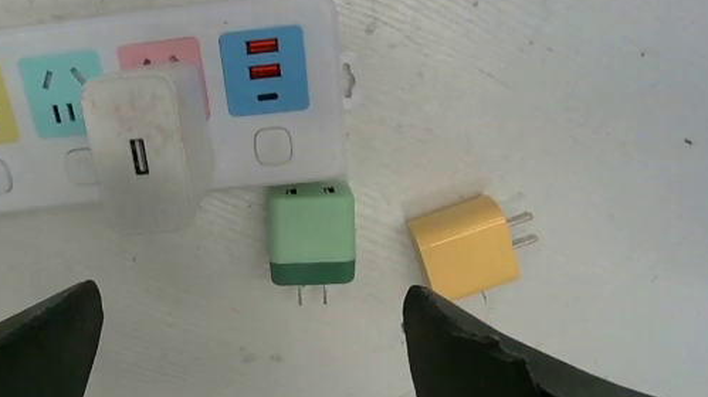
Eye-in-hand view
(1) In the camera's image, would moving the yellow plug at (464,241) straight to the right head it toward the green USB plug at (310,214)? Answer in JSON.
Solution: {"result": "no"}
(2) If a banner gradually covered the image from the bottom up, which of the white charger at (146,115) or the green USB plug at (310,214) would be hidden first? Answer in JSON.
Solution: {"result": "the green USB plug"}
(3) If a caption for this image read 'the white charger is on the right, the green USB plug at (310,214) is on the left', would the caption contain an error? Answer in JSON.
Solution: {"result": "yes"}
(4) Coming at the white charger from the side opposite the yellow plug at (464,241): is that the right or left in the camera image? Answer in JSON.
Solution: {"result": "left"}
